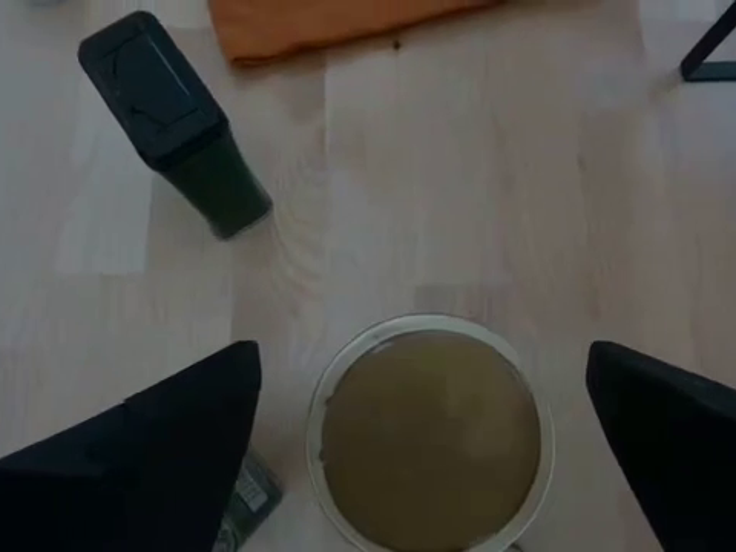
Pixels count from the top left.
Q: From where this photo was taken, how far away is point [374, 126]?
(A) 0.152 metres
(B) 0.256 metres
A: (B)
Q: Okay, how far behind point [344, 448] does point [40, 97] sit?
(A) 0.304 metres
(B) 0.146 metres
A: (B)
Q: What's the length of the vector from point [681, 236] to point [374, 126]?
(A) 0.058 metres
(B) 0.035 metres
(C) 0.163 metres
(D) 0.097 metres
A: (C)
